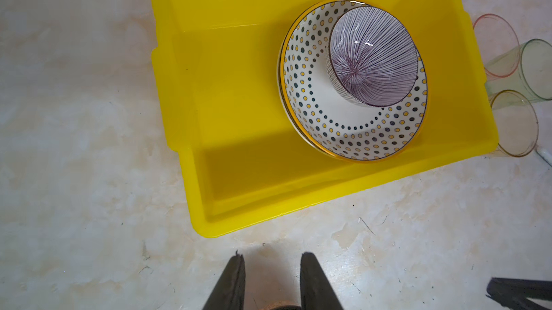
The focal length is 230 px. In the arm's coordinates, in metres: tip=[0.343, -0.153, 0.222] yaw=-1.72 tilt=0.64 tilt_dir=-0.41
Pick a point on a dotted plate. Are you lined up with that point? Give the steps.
Dotted plate: pixel (352, 132)
Where the gripper would land if lowered straight down: (243, 220)
Offset right in the picture ≈ 0.150 m
Offset up in the picture ≈ 0.092 m
Picture right, in the arm's axes = (cos(yaw), sin(yaw)) = (cos(-1.72), sin(-1.72)) = (-0.149, -0.989)
Picture up, in the arm's axes = (-sin(yaw), cos(yaw)) = (0.989, -0.149)
Move = offset right × picture right + offset up × picture up = 0.150 × (-0.149, -0.989) + 0.092 × (0.989, -0.149) = (0.069, -0.162) m
New position = tip + move = (0.343, -0.153) + (0.069, -0.162) = (0.412, -0.315) m
Distance to move = √(0.069² + (-0.162)²) = 0.176 m
Lined up (within 0.02 m)? 0.176 ≥ 0.02, so no
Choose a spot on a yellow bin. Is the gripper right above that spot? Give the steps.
Yellow bin: pixel (227, 6)
Where the gripper would land if lowered straight down: (243, 220)
Offset right in the picture ≈ -0.019 m
Offset up in the picture ≈ 0.230 m
Picture right, in the arm's axes = (cos(yaw), sin(yaw)) = (cos(-1.72), sin(-1.72)) = (-0.149, -0.989)
Picture up, in the arm's axes = (-sin(yaw), cos(yaw)) = (0.989, -0.149)
Move = offset right × picture right + offset up × picture up = -0.019 × (-0.149, -0.989) + 0.230 × (0.989, -0.149) = (0.230, -0.015) m
New position = tip + move = (0.343, -0.153) + (0.230, -0.015) = (0.573, -0.168) m
Distance to move = √(0.230² + (-0.015)²) = 0.230 m
Lined up (within 0.02 m)? 0.230 ≥ 0.02, so no
